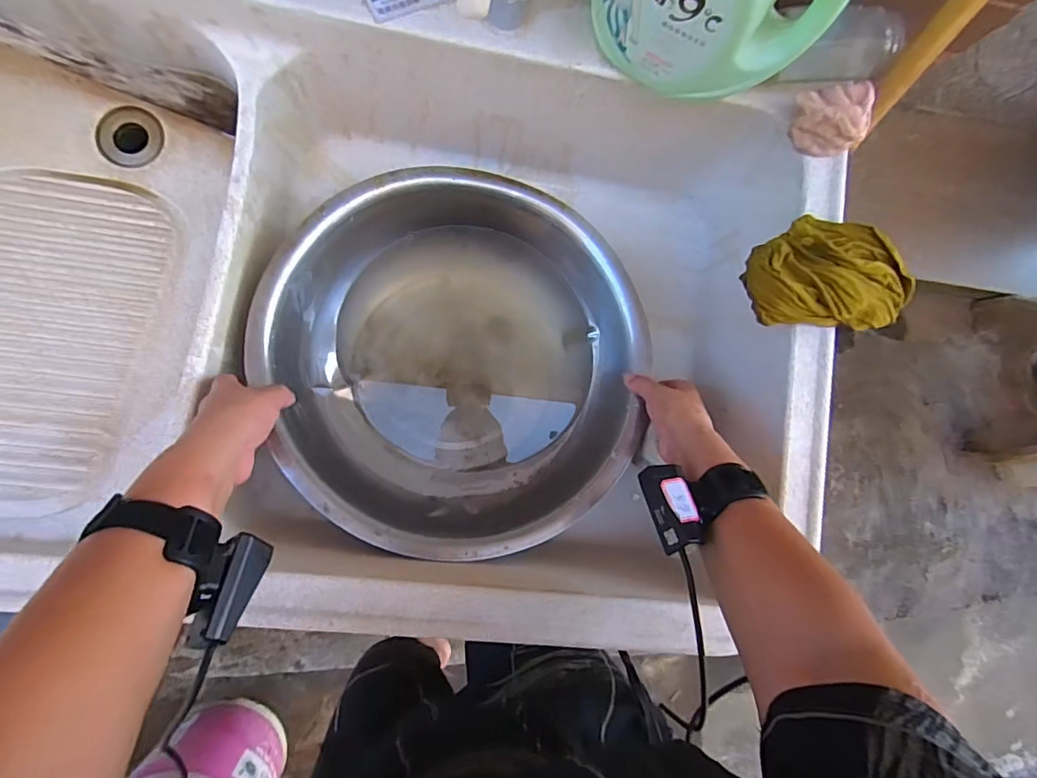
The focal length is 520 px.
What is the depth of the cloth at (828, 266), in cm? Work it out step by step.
Edge pixels: (740, 276), (914, 284)
True size ~ 15.7 cm
Apparent size = sqrt((914 - 740)**2 + (284 - 276)**2) = 174 px
Distance = focal length * true size / apparent size = 520 * 15.7 / 174 = 46.9 cm
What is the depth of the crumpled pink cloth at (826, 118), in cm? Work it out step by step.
Edge pixels: (791, 121), (871, 121)
True size ~ 7.8 cm
Apparent size = 871 - 791 = 80 px
Distance = focal length * true size / apparent size = 520 * 7.8 / 80 = 50.7 cm
